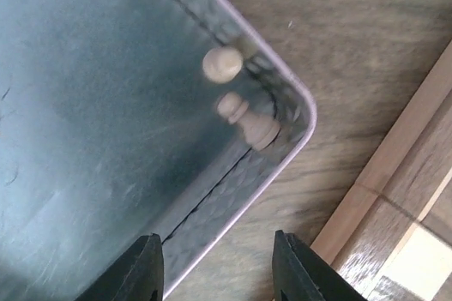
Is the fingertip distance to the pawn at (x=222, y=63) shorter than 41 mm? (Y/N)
N.
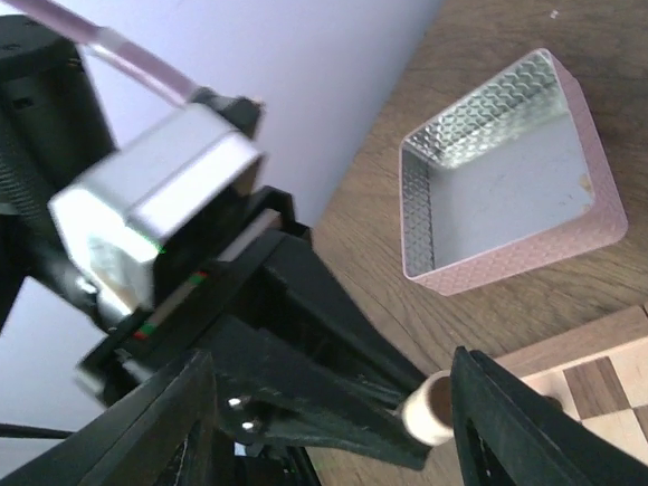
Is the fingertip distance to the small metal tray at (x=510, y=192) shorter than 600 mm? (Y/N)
Y.
